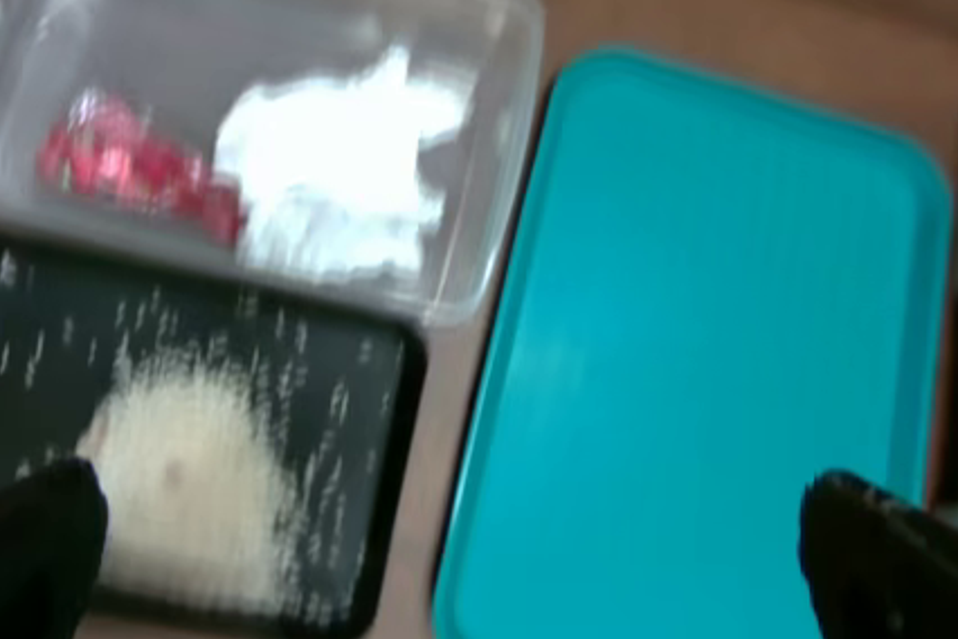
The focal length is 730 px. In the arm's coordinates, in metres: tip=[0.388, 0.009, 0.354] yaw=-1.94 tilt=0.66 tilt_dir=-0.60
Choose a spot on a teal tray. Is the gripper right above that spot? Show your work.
Teal tray: pixel (716, 338)
Going straight down, the gripper lands at: (345, 403)
Gap right in the image ≈ 0.245 m
Gap up in the image ≈ 0.045 m
Image right, in the arm's axes = (cos(yaw), sin(yaw)) = (cos(-1.94), sin(-1.94)) = (-0.361, -0.933)
Image up, in the arm's axes = (-sin(yaw), cos(yaw)) = (0.933, -0.361)
Move = gap right × image right + gap up × image up = 0.245 × (-0.361, -0.933) + 0.045 × (0.933, -0.361) = (-0.046, -0.245) m
New position = tip + move = (0.388, 0.009) + (-0.046, -0.245) = (0.342, -0.236) m
Length of the move = √((-0.046)² + (-0.245)²) = 0.249 m
Lined up (within 0.02 m)? 0.249 ≥ 0.02, so no
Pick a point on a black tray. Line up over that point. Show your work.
Black tray: pixel (28, 295)
Going straight down, the gripper lands at: (345, 403)
Gap right in the image ≈ -0.187 m
Gap up in the image ≈ 0.060 m
Image right, in the arm's axes = (cos(yaw), sin(yaw)) = (cos(-1.94), sin(-1.94)) = (-0.361, -0.933)
Image up, in the arm's axes = (-sin(yaw), cos(yaw)) = (0.933, -0.361)
Move = gap right × image right + gap up × image up = -0.187 × (-0.361, -0.933) + 0.060 × (0.933, -0.361) = (0.123, 0.153) m
New position = tip + move = (0.388, 0.009) + (0.123, 0.153) = (0.511, 0.162) m
Length of the move = √(0.123² + 0.153²) = 0.196 m
Lined up to begin with (within 0.02 m)? 0.196 ≥ 0.02, so no
